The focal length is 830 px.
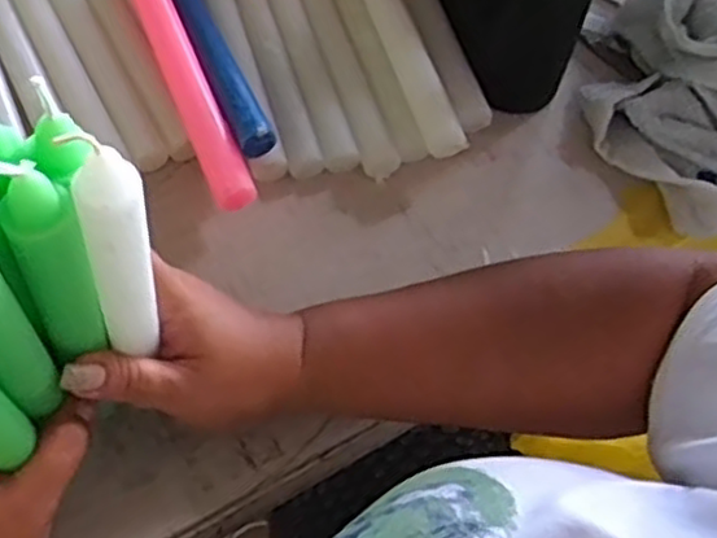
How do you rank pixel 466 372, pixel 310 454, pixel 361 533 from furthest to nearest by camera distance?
pixel 310 454
pixel 466 372
pixel 361 533

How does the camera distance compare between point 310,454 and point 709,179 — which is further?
point 709,179

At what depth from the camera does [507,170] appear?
525mm

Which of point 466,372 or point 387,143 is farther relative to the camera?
point 387,143

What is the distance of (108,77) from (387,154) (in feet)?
0.588

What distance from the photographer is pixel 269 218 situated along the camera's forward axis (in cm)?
48.1

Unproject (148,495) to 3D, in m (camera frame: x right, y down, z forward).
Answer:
(-0.102, 0.110, 0.408)

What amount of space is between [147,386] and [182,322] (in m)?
0.032

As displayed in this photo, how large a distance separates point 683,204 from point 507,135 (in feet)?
0.363

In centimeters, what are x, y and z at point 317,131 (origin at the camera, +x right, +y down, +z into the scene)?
(-2.5, -8.3, 49.4)

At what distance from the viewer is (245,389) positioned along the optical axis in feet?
1.225

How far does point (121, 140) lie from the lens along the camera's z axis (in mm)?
477

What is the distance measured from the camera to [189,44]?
49.3 centimetres

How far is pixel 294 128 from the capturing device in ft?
1.624

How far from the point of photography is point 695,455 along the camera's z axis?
0.331 meters

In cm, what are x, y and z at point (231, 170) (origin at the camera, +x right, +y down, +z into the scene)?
(-6.9, -5.4, 44.7)

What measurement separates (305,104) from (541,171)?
154 millimetres

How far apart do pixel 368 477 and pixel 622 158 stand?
0.269m

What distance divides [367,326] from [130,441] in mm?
133

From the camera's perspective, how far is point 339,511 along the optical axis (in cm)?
58.2

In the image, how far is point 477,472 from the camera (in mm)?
336

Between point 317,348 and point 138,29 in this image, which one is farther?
point 138,29

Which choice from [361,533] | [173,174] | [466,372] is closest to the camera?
[361,533]
